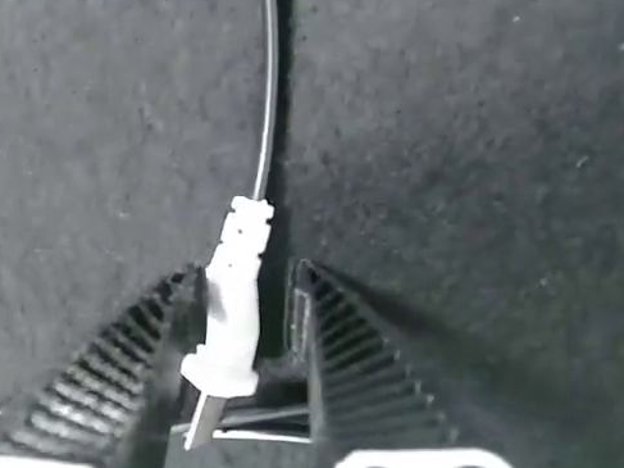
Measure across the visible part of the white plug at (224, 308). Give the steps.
Actual span ≈ 5.3 cm
Opposite edges: (214, 428), (235, 196)
Apparent span = √((235 − 214)² + (428 − 196)²) = 233 px
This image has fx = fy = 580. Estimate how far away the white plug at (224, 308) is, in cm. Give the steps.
Depth = focal length × actual span ÷ apparent span = 580 × 5.3 ÷ 233 = 13.2 cm
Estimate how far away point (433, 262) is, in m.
0.111
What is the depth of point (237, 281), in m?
0.122
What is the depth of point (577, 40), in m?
0.097
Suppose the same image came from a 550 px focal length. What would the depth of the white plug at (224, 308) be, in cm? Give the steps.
Depth = focal length × actual span ÷ apparent span = 550 × 5.3 ÷ 233 = 12.5 cm
